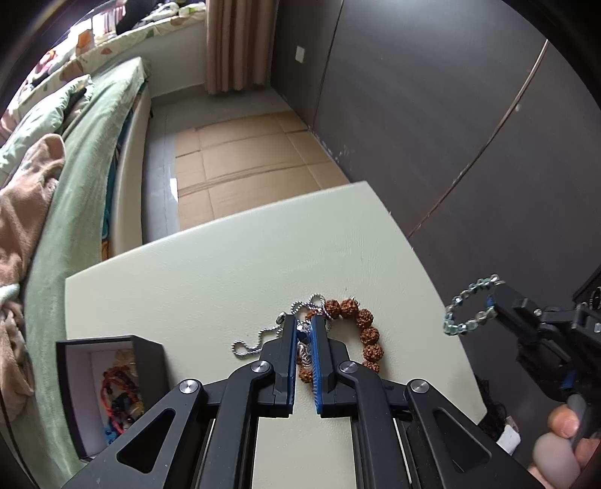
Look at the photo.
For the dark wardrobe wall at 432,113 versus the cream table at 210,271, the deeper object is the dark wardrobe wall.
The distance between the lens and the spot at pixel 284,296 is 22 cm.
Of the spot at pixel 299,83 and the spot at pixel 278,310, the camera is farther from the spot at pixel 299,83.
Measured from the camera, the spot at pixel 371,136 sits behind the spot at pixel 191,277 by 48 cm.
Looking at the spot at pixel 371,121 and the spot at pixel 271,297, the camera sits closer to the spot at pixel 271,297.
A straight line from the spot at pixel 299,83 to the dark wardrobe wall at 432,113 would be 83 cm long.
